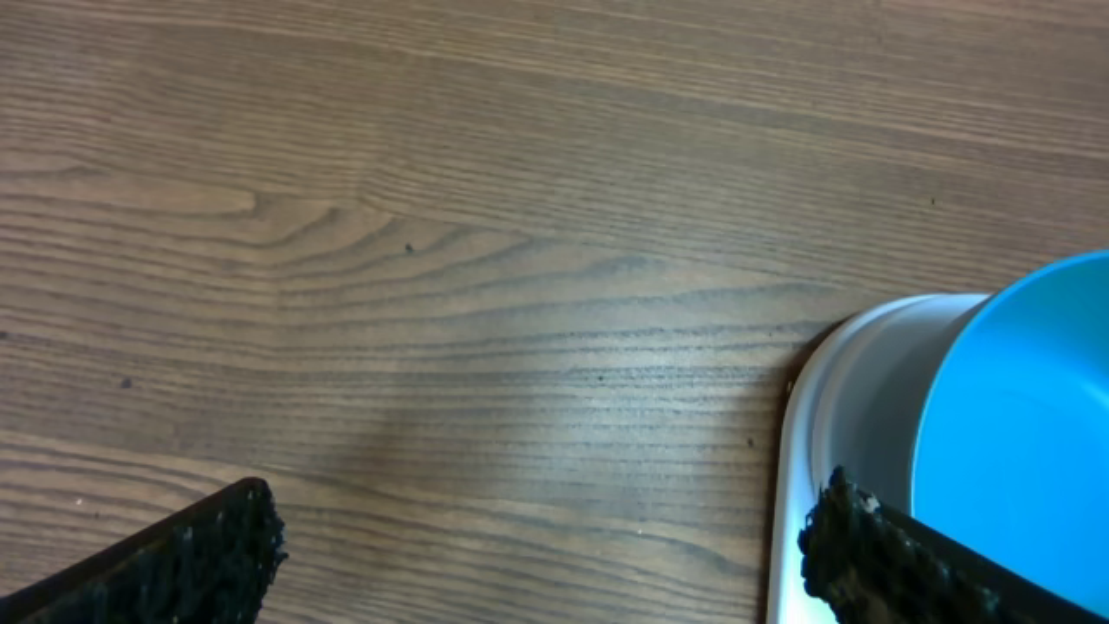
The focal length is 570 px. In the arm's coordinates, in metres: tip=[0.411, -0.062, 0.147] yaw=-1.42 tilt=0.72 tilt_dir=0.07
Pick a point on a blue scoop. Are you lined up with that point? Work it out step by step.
Blue scoop: at (1011, 460)
Where the gripper would land if lowered vertically: (527, 484)
Error right in the image ≈ 0.183 m
Error up in the image ≈ 0.011 m
Image right, in the arm's axes = (cos(yaw), sin(yaw)) = (cos(-1.42), sin(-1.42)) = (0.150, -0.989)
Image up, in the arm's axes = (-sin(yaw), cos(yaw)) = (0.989, 0.150)
Move = error right × image right + error up × image up = 0.183 × (0.150, -0.989) + 0.011 × (0.989, 0.150) = (0.038, -0.179) m
Target = tip + move = (0.411, -0.062) + (0.038, -0.179) = (0.449, -0.241) m
Length of the move = √(0.038² + (-0.179)²) = 0.183 m
Lined up (within 0.02 m)? 0.183 ≥ 0.02, so no
